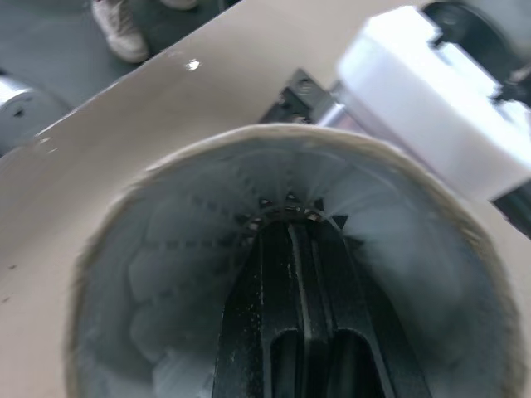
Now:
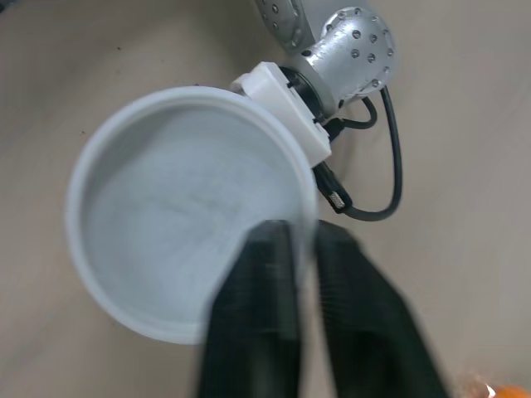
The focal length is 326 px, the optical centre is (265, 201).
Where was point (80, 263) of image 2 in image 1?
moved
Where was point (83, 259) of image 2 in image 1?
moved
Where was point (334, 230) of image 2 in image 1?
on the gripper
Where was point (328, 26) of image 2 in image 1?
moved
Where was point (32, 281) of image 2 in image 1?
out of view
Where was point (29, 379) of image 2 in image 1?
out of view
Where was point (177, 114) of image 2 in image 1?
moved
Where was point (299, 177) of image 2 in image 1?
moved
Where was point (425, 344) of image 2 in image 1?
on the gripper
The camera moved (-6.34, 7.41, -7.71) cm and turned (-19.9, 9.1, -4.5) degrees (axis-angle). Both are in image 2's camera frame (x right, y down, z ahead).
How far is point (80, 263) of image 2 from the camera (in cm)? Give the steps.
Same point in image 1: it moved, so can't triangulate
Depth by eye ≈ 8.9 cm
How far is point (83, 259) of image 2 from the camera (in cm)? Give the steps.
Same point in image 1: it moved, so can't triangulate
Depth by eye ≈ 8.9 cm
